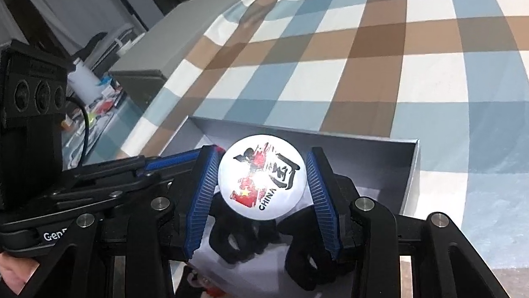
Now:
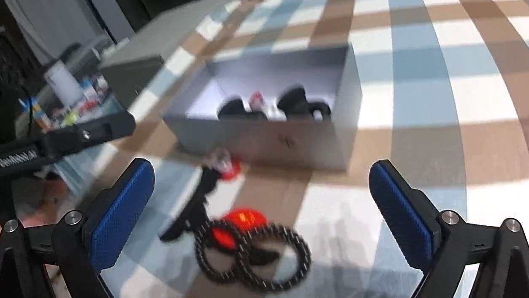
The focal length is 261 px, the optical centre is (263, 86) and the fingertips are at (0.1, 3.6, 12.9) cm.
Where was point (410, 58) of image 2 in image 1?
[491, 119]
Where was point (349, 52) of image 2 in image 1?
[416, 151]
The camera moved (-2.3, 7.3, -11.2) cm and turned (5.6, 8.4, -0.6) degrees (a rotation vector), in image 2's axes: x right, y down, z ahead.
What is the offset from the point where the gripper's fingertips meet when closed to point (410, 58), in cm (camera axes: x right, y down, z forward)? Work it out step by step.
In image 1: (491, 119)
Lens distortion: too large to triangulate
Estimated depth ≈ 26.6 cm
Right of the camera ≈ 17.1 cm
Down from the camera ≈ -3.2 cm
Offset = (right, down, depth) - fingertips = (17.1, -3.2, 26.6) - (0.1, 3.6, 12.9) = (17.0, -6.8, 13.7) cm
Would closing now pinch that exact spot? no
